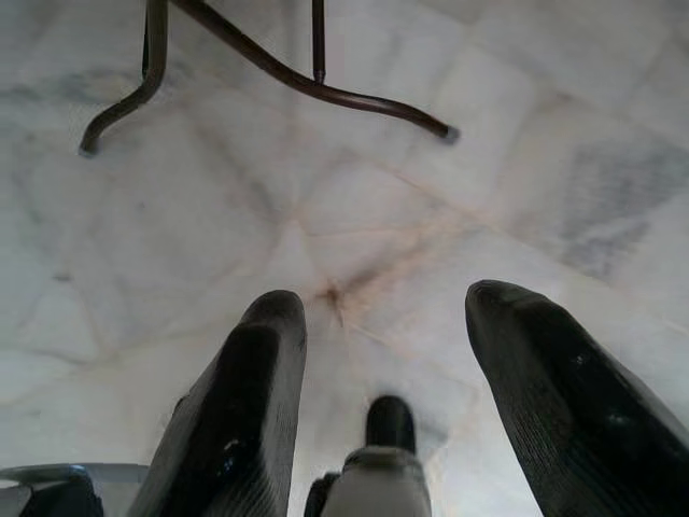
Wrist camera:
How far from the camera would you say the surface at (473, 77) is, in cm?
78.4
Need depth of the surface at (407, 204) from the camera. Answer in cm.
70.3
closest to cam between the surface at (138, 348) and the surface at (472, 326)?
surface at (472, 326)
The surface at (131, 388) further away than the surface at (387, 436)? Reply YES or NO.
YES
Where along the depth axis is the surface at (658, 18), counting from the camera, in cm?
82.1
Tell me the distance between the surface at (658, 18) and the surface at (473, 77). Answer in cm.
38.1
